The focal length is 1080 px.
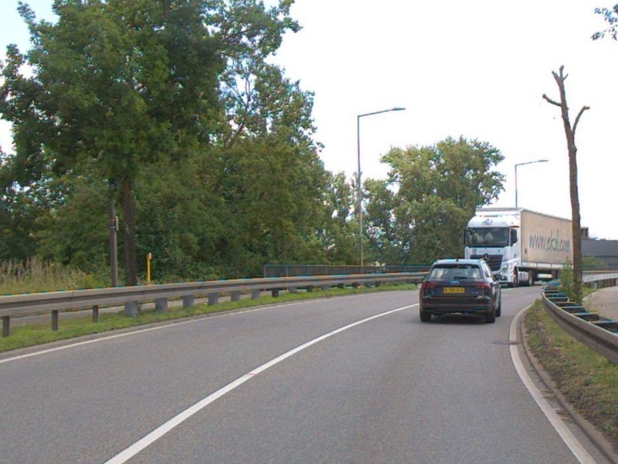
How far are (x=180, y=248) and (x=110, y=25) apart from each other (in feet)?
50.7

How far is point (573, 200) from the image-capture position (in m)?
23.9

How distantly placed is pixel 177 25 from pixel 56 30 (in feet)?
9.08

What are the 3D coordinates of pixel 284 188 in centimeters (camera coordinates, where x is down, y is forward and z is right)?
(-175, 4597, -103)

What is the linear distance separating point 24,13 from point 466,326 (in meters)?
12.0

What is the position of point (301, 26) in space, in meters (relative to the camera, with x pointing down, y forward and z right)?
(-4.57, 25.36, -0.18)

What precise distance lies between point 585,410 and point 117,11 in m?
17.2

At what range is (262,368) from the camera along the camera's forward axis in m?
14.9

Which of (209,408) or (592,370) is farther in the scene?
(592,370)

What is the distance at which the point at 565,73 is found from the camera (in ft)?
79.6

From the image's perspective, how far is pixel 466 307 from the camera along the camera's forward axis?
23955mm

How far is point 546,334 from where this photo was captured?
19422 millimetres

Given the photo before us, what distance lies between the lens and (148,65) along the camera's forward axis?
79.9 ft

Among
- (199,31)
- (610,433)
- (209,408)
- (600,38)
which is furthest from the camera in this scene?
(199,31)

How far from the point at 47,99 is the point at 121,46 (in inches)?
76.7

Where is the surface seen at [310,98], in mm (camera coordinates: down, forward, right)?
(-5747, 48978, 65)

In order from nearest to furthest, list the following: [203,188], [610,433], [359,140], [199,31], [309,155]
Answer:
[610,433] < [199,31] < [203,188] < [309,155] < [359,140]

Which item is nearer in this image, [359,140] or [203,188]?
[203,188]

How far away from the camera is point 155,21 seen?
24.5 metres

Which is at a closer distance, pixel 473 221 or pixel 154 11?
pixel 154 11

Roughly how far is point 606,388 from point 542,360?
4186 millimetres

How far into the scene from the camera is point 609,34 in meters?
12.7

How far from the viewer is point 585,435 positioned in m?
9.49
